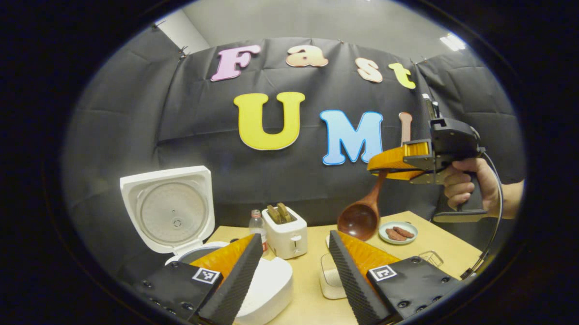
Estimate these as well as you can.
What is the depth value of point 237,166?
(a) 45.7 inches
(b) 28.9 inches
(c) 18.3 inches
b
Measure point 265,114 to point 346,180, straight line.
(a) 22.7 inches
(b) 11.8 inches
a
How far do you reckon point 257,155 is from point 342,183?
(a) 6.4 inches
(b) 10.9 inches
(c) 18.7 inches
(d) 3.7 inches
c
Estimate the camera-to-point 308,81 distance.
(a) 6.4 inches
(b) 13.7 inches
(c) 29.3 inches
c
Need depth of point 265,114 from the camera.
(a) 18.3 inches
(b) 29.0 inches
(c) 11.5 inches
b
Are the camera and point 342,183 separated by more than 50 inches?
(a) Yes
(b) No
b
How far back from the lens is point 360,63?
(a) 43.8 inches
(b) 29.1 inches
b
